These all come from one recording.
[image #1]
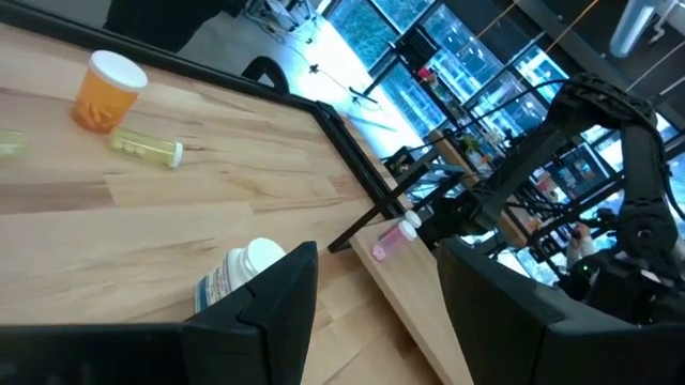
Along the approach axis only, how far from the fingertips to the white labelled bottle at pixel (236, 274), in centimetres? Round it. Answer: 13
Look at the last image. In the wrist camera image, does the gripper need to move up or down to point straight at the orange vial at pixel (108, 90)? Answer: up
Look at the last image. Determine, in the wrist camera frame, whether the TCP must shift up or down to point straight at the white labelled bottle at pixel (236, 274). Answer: down
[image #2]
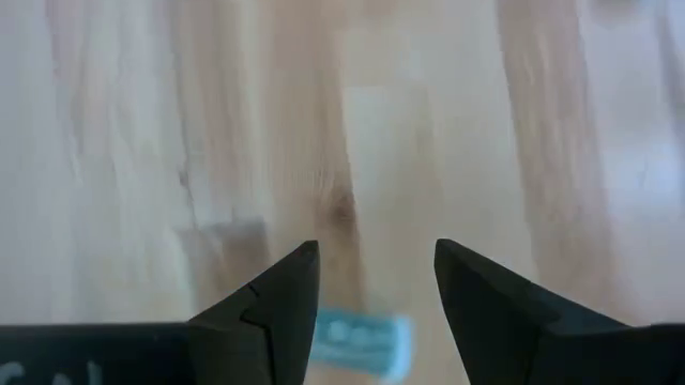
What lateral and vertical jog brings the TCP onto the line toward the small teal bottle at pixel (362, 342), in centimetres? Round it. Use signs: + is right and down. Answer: [0, 6]
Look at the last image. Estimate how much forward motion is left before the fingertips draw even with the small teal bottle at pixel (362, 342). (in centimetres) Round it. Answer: 3
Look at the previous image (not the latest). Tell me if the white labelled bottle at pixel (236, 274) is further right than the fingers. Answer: no
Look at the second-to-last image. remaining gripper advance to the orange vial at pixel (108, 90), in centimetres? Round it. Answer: 22
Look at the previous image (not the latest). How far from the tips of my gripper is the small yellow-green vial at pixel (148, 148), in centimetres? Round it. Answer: 33
